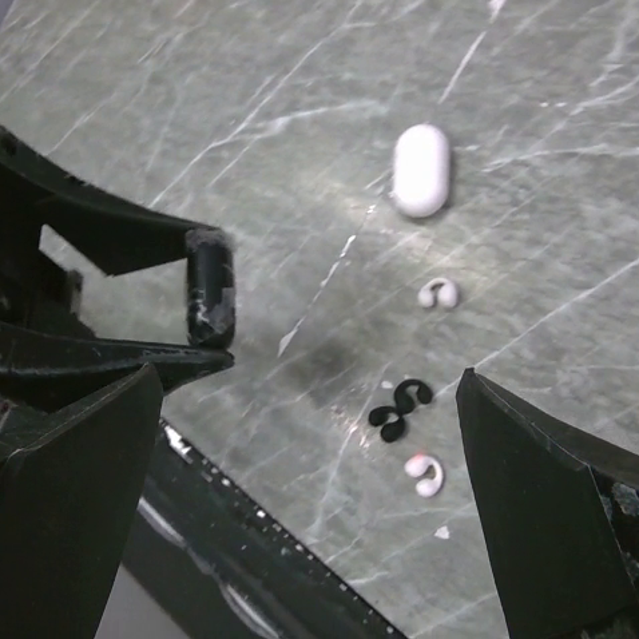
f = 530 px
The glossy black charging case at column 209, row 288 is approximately 2.3 centimetres in width.
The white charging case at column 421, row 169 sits 37.2 centimetres from the camera.
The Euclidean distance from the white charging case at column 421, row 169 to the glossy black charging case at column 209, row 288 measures 19.4 centimetres.
